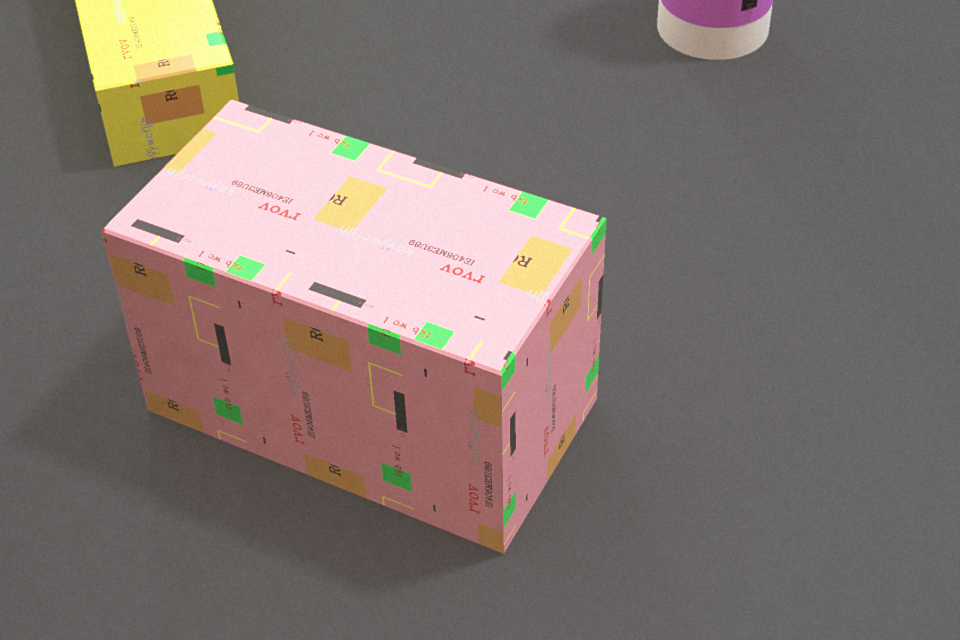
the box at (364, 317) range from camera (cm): 40.4
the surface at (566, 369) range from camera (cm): 44.3
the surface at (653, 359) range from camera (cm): 49.8
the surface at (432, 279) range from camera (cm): 41.4
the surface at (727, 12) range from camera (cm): 59.3
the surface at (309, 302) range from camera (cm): 40.9
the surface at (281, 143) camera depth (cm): 45.5
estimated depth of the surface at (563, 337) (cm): 43.0
